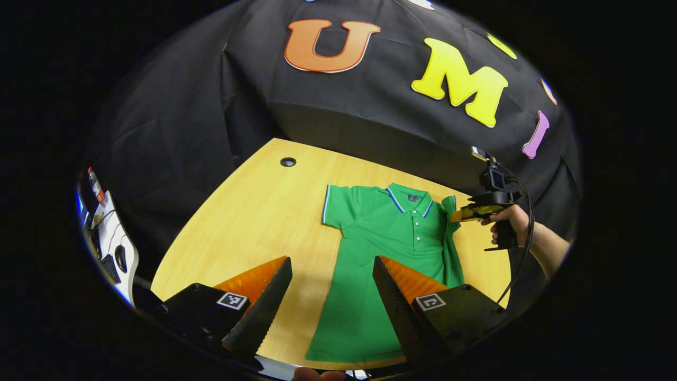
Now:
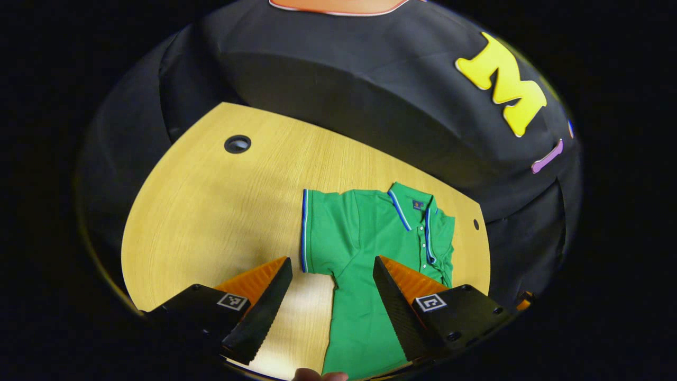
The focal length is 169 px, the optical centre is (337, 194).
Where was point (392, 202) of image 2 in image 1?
[389, 195]
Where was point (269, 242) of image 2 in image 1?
[304, 208]
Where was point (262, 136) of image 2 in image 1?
[302, 158]
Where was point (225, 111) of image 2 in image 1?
[277, 144]
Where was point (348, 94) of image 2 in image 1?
[351, 129]
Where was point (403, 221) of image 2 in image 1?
[398, 206]
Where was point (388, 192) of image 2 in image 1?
[386, 189]
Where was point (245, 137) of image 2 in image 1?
[292, 158]
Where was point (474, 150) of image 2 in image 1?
[457, 151]
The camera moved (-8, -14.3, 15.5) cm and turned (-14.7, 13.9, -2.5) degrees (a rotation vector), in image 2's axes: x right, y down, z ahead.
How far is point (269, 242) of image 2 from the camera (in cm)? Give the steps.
Match in image 1: (304, 208)
Lens distortion: too large to triangulate
Depth by eye ≈ 21.2 cm
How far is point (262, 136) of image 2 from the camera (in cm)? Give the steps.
Match in image 1: (302, 158)
Lens distortion: too large to triangulate
Depth by eye ≈ 29.5 cm
